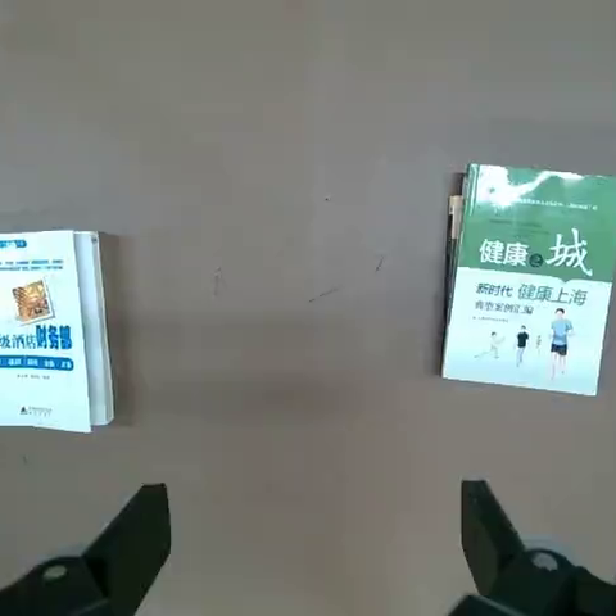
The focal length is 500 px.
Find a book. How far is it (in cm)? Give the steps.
Position in the image: (531, 263)
Opposite edges: (520, 387), (545, 171)
Apparent size = √((545 − 520)² + (387 − 171)²) = 217 px
Actual size ≈ 23.9 cm
Depth = focal length × actual size / apparent size = 500 × 23.9 / 217 = 55.1 cm
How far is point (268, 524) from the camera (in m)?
0.64
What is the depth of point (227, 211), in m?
0.59
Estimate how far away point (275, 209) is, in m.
0.59
